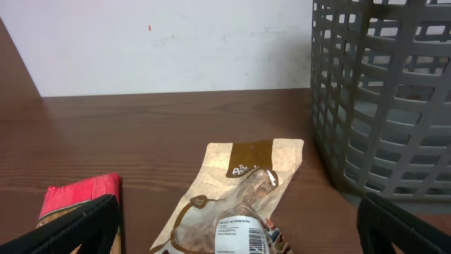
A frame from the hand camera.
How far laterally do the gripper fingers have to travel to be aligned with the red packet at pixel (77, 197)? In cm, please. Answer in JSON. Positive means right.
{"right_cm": -18.5}
